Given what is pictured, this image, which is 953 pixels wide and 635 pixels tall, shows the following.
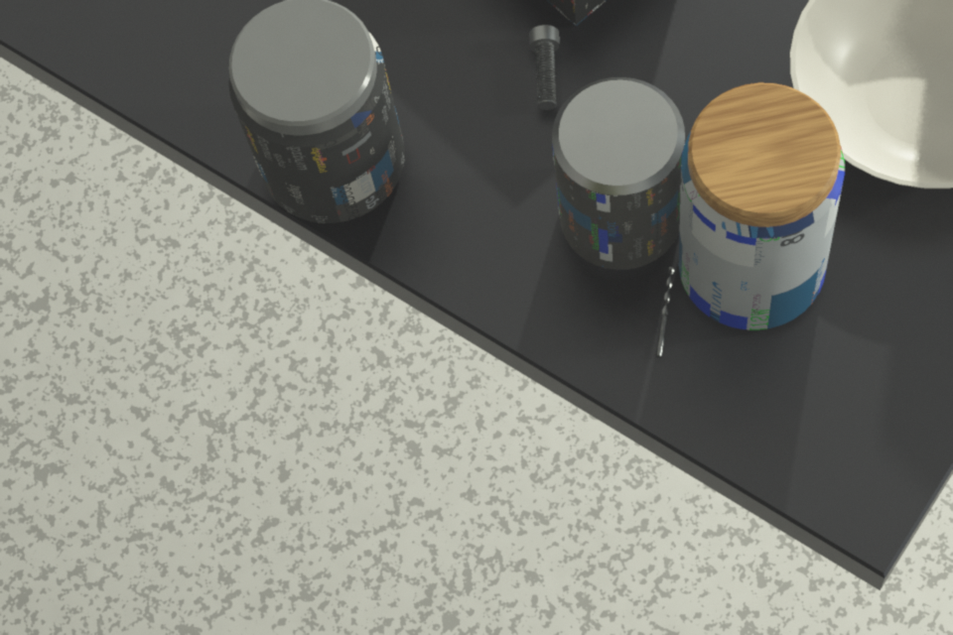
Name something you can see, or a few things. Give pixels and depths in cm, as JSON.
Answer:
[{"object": "jar", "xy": [758, 204], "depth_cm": 105.8}]

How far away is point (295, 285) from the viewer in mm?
2050

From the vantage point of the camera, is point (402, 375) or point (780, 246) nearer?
point (780, 246)

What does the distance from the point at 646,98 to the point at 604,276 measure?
0.420ft

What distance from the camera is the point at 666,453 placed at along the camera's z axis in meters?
1.19

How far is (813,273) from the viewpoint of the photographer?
1146 mm

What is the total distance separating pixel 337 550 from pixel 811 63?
0.87 meters

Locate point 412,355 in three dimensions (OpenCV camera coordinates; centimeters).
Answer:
(-6.3, 3.8, 201.1)

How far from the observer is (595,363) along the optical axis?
1196 mm

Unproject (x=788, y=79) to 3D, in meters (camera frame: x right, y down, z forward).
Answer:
(0.193, -0.147, 1.258)

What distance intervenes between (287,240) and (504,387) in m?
0.28

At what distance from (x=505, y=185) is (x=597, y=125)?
4.96 inches

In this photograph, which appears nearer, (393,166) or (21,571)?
(393,166)

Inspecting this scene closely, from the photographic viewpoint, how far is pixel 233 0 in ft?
4.31

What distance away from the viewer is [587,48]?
127.8 centimetres

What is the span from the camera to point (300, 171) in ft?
3.86

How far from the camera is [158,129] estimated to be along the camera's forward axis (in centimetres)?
128.0

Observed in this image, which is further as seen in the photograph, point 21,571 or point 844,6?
point 21,571
